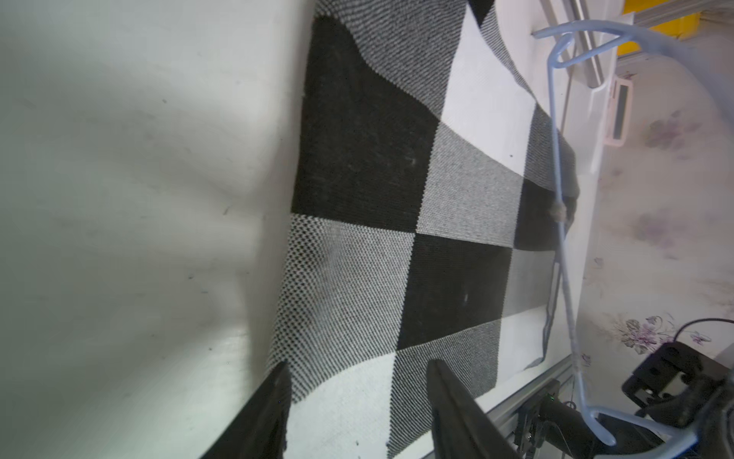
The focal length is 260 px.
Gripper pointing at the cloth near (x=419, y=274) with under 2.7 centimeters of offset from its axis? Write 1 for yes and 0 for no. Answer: 0
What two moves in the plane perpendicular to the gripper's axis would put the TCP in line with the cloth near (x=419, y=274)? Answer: right by 3.9 centimeters, then down by 2.0 centimeters
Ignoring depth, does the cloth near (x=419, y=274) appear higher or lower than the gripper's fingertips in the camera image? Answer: higher
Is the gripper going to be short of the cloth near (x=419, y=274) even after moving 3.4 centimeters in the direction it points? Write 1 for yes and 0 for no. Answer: 1
